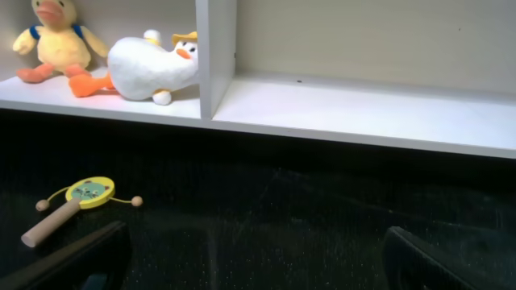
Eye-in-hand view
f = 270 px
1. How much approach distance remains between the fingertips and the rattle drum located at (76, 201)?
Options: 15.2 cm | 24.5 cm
15.2 cm
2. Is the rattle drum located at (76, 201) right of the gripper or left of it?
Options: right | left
left
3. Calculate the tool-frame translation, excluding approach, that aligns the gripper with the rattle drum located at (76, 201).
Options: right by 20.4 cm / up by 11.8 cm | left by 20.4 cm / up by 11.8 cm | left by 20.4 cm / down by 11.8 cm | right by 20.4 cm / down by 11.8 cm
left by 20.4 cm / down by 11.8 cm
